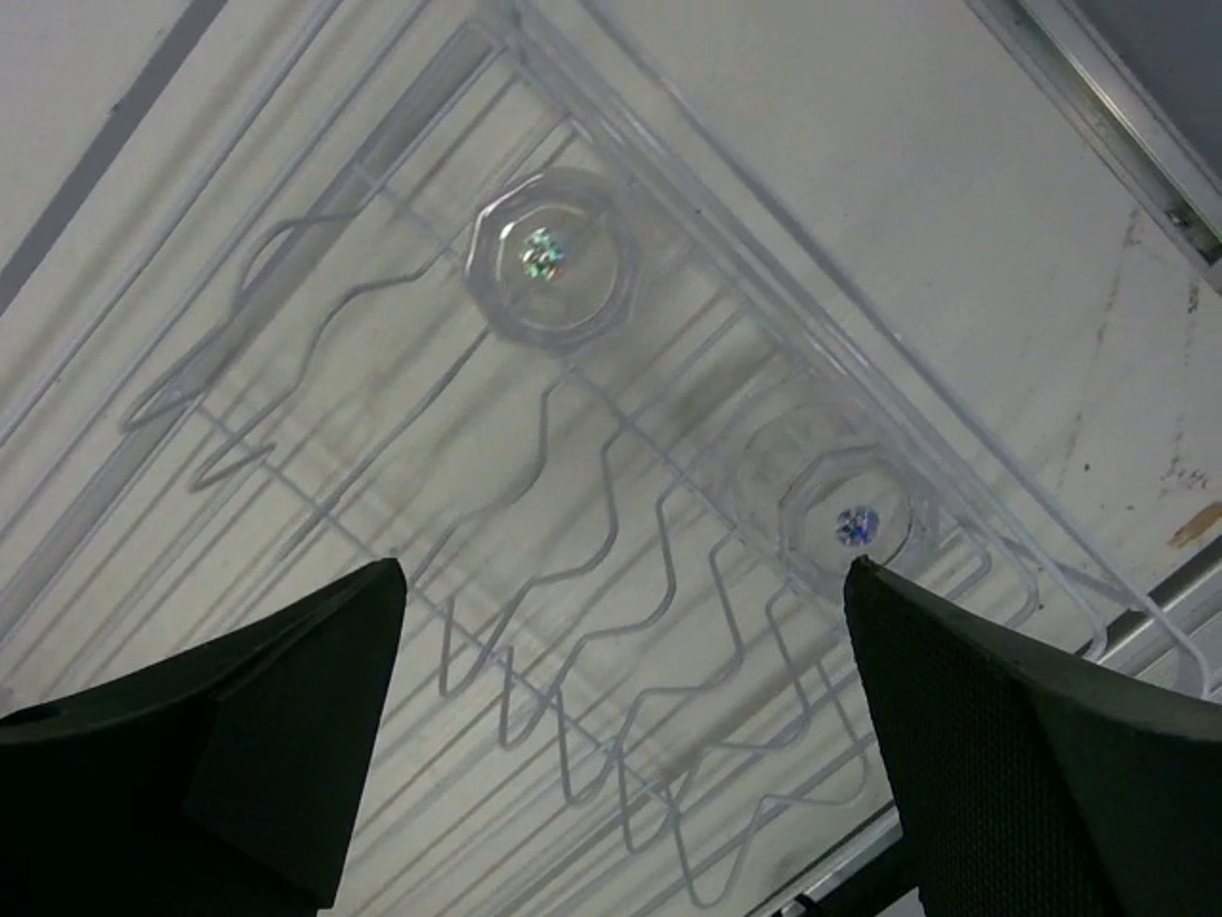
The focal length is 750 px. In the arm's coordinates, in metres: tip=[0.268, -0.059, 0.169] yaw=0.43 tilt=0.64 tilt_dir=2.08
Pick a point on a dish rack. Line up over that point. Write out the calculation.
Dish rack: pixel (235, 430)
Going straight down, the gripper lands at: (648, 422)
Offset right in the picture ≈ -0.172 m
Offset up in the picture ≈ -0.004 m
Picture right, in the arm's axes = (cos(yaw), sin(yaw)) = (cos(0.43), sin(0.43)) = (0.909, 0.417)
Picture up, in the arm's axes = (-sin(yaw), cos(yaw)) = (-0.417, 0.909)
Move = offset right × picture right + offset up × picture up = -0.172 × (0.909, 0.417) + (-0.004) × (-0.417, 0.909) = (-0.155, -0.075) m
Goal = tip + move = (0.268, -0.059) + (-0.155, -0.075) = (0.113, -0.134) m
Distance to move = √((-0.155)² + (-0.075)²) = 0.172 m
Lined up to begin with (within 0.02 m)? 0.172 ≥ 0.02, so no
